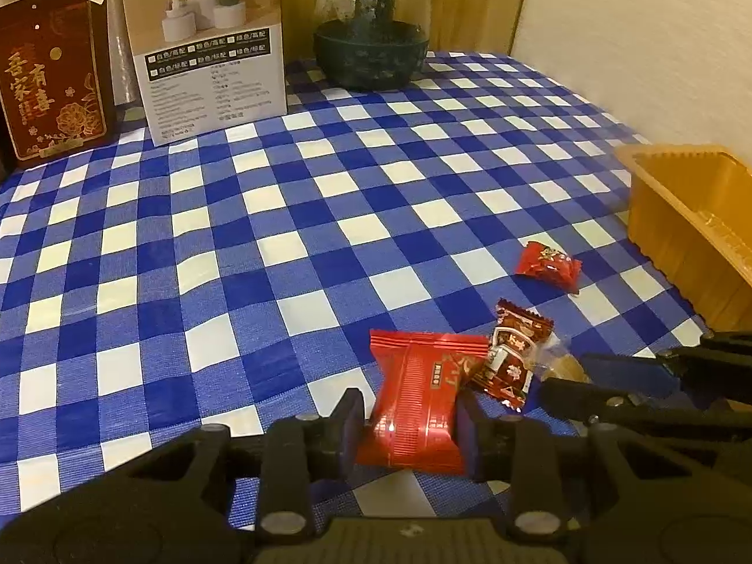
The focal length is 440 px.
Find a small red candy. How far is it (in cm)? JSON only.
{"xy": [548, 263], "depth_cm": 25.5}
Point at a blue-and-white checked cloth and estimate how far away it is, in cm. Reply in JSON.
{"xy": [249, 251], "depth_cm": 25.3}
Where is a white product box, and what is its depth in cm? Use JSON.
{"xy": [207, 34], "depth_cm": 28.2}
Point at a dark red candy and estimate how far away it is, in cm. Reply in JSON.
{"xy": [513, 354], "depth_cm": 20.9}
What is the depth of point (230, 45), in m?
0.300
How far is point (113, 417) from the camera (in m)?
0.168
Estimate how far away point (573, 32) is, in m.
0.494
